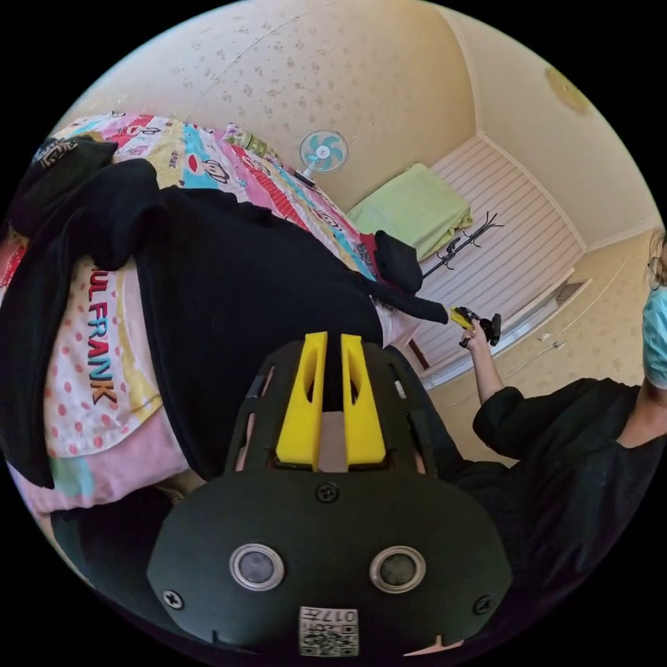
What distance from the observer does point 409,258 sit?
2.937 feet

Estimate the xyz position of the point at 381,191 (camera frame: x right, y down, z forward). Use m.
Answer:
(0.566, -1.891, 2.050)

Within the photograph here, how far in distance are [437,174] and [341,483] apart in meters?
3.363

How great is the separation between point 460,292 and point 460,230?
2.610 feet

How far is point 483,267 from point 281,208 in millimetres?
2461

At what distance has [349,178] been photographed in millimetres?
1768

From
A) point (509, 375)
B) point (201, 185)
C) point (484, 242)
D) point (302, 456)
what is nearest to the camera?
point (302, 456)

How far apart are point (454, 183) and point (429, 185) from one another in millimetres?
520

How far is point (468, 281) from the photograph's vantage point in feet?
6.806

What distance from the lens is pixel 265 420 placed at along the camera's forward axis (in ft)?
0.231

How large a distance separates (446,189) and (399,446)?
2866mm

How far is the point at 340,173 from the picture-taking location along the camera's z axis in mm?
1648

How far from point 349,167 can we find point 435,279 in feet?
5.544

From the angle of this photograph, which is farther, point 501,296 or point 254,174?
point 501,296

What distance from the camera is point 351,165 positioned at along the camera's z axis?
1604mm

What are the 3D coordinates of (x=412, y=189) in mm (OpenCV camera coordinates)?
(928, -1861, 1905)

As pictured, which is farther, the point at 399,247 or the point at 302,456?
the point at 399,247

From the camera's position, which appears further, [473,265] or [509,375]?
[473,265]

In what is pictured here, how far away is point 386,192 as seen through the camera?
2.025 m

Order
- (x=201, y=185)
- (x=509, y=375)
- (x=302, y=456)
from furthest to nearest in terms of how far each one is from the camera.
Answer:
1. (x=509, y=375)
2. (x=201, y=185)
3. (x=302, y=456)

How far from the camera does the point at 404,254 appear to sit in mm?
877

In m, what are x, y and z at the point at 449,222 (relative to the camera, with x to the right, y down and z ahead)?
(1.298, -1.358, 1.823)

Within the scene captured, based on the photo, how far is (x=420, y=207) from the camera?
1.893 m
